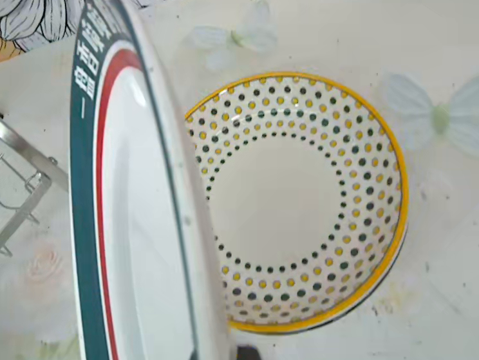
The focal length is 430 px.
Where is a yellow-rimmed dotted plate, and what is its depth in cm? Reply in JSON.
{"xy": [298, 153], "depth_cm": 38.8}
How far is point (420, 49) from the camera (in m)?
0.45
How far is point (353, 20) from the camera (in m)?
0.49
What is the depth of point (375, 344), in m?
0.32
